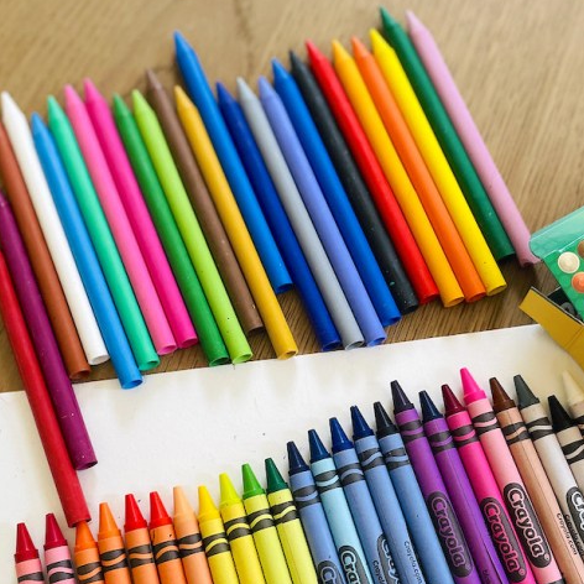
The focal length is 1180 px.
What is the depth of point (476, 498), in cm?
39.1
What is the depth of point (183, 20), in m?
0.442
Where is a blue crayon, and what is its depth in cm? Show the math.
Position in the image: (85, 256)
Edge pixels: (34, 113), (133, 385)
Size in the image = √((133 − 34)² + (385 − 113)²) = 289 px
Actual size ≈ 9.9 cm
Depth = focal length × actual size ÷ size in the image = 1180 × 9.9 ÷ 289 = 40.4 cm
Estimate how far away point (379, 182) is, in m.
0.416
